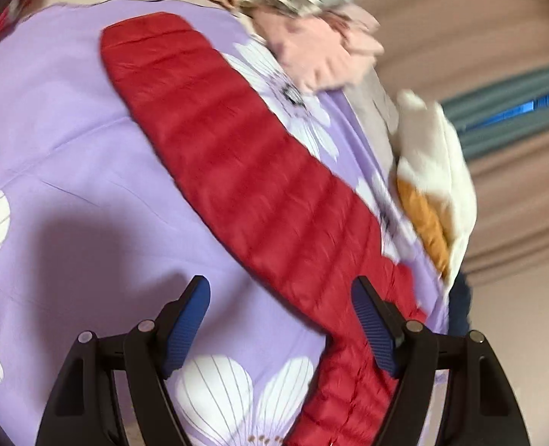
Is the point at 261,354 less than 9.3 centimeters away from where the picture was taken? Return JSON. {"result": false}
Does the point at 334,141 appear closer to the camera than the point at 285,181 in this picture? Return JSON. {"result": false}
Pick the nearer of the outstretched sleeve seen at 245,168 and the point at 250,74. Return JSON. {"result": "outstretched sleeve seen at 245,168"}
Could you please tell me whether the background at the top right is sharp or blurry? Slightly blurry.
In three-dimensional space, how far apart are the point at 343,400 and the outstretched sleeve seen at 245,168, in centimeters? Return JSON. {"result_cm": 25.3}
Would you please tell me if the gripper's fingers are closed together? No, the gripper's fingers are apart.
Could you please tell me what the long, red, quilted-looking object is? It looks like the sleeve of a padded garment.
